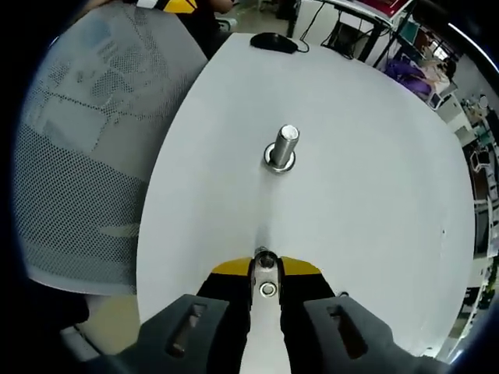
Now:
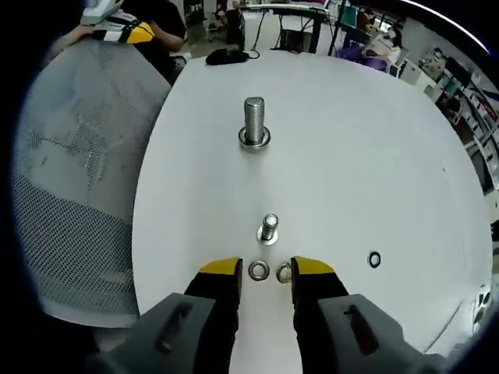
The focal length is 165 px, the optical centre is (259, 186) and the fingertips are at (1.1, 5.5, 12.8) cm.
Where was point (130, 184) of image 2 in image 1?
[149, 150]
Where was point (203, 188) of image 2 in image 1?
[217, 195]
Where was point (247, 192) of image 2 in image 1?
[257, 213]
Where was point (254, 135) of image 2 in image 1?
[279, 160]
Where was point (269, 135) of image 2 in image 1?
[294, 158]
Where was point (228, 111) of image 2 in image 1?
[260, 112]
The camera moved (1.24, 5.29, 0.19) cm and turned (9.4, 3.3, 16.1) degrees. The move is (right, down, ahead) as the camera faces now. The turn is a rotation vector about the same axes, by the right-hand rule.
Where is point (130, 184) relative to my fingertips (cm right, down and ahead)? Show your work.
Match in image 1: (149, 150)
Lens distortion: too large to triangulate
Estimated depth ≈ 20.0 cm
Right of the camera ≈ -20.2 cm
Down from the camera ≈ -0.4 cm
Offset = (right, down, depth) - fingertips = (-20.2, -0.4, 20.0) - (1.1, 5.5, 12.8) = (-21.3, -5.9, 7.2) cm
Between the fingers? no
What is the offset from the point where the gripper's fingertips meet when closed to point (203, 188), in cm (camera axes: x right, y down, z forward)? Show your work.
Match in image 1: (217, 195)
Lens distortion: small
Corrected for the turn = (217, 195) rotated by (-9.4, -3.3, -16.1) degrees = (214, 236)
Shift in y = 236 - 188 = 48 px
Pixels from centre = 236 - 186 = 50 px
Depth = (focal length × move down - pixels from centre × move ahead) / shift = (165 × 5.29 - 50 × 0.19) / 48 = (872.85 - 9.5) / 48 = 863.35 / 48 = 18.0 cm
Right of the camera ≈ -6.4 cm
Down from the camera ≈ 0.2 cm
Offset = (right, down, depth) - fingertips = (-6.4, 0.2, 18.0) - (1.1, 5.5, 12.8) = (-7.5, -5.3, 5.2) cm
Between the fingers? no
